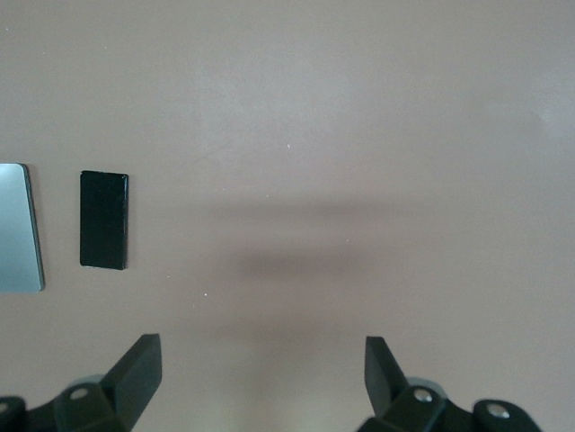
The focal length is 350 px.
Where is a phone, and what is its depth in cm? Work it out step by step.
Position in the image: (102, 189)
Opposite edges: (103, 267), (104, 172)
Size in pixels = √((104 − 103)² + (267 − 172)²) = 95 px
Real size ≈ 15.6 cm
Distance from the camera = focal length × real size ÷ size in pixels = 350 × 15.6 ÷ 95 = 57.5 cm
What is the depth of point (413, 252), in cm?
58.2
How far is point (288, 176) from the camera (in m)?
0.554
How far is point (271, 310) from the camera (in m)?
0.595
